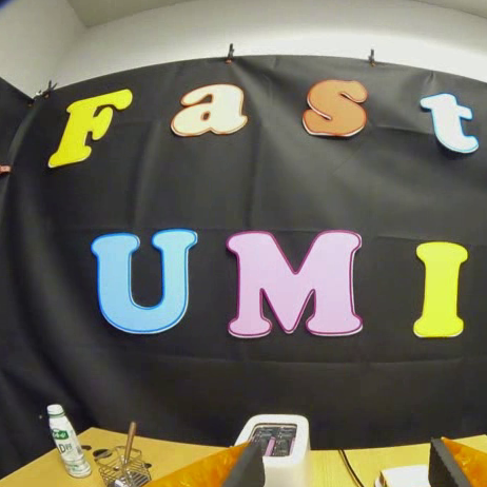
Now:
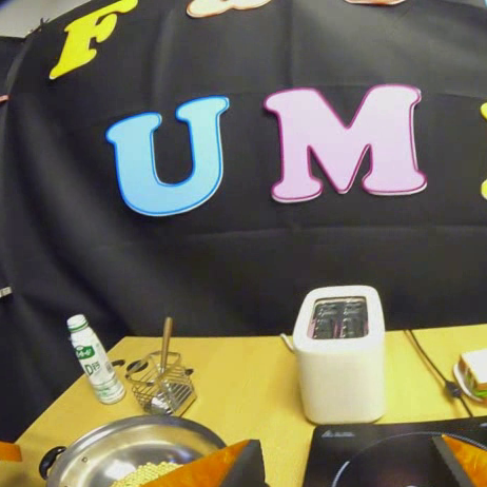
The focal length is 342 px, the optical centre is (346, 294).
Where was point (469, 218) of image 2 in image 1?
[401, 354]
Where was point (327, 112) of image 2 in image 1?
[279, 256]
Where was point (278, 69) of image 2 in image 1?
[242, 205]
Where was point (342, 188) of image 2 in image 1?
[288, 328]
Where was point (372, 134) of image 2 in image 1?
[316, 279]
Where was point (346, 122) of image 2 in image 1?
[294, 268]
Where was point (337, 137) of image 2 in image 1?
[286, 281]
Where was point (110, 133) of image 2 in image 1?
[94, 245]
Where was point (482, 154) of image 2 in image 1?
[415, 294]
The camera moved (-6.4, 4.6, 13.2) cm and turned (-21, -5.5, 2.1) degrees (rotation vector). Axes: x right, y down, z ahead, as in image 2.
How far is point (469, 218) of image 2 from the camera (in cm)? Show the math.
Same point in image 1: (401, 354)
Lens distortion: too large to triangulate
Estimated depth ≈ 80.8 cm
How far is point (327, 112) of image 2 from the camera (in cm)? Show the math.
Same point in image 1: (279, 256)
Lens distortion: too large to triangulate
Estimated depth ≈ 68.7 cm
